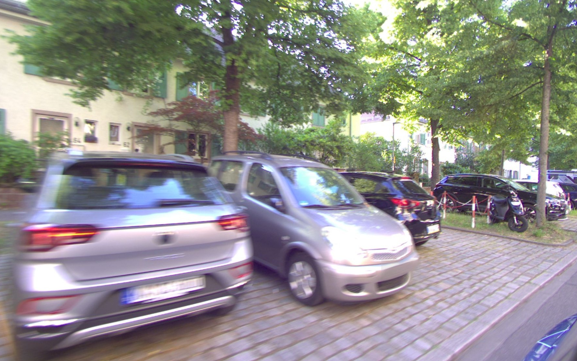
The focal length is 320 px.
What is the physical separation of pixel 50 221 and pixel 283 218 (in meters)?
2.40

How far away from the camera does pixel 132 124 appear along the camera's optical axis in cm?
1449

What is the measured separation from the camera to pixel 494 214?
32.5 ft

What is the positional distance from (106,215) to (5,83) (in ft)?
45.1

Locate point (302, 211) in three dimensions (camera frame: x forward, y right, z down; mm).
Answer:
(3802, 162, 350)

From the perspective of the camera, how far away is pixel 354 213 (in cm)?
387

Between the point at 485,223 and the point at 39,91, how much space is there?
16195 mm

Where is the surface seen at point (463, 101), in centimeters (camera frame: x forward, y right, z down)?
(1072, 583, -253)

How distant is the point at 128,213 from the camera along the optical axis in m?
2.18

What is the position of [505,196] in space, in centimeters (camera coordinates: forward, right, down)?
(947, 639, 46)

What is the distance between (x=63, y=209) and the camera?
207cm

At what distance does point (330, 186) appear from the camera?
457cm

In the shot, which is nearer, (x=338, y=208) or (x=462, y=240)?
(x=338, y=208)

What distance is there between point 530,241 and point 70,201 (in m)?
9.27

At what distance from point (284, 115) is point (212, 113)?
2940 millimetres

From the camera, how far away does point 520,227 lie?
8658 mm

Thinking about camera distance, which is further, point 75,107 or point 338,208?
point 75,107

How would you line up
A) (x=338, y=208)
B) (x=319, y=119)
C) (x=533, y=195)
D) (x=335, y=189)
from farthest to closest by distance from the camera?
(x=319, y=119) → (x=533, y=195) → (x=335, y=189) → (x=338, y=208)

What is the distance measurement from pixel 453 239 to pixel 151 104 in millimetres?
13560

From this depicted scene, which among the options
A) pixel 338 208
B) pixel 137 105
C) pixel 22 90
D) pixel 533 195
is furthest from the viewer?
pixel 137 105

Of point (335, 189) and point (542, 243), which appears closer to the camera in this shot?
point (335, 189)

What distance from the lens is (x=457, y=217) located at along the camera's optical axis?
1058 cm

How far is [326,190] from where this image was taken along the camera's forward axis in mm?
4583
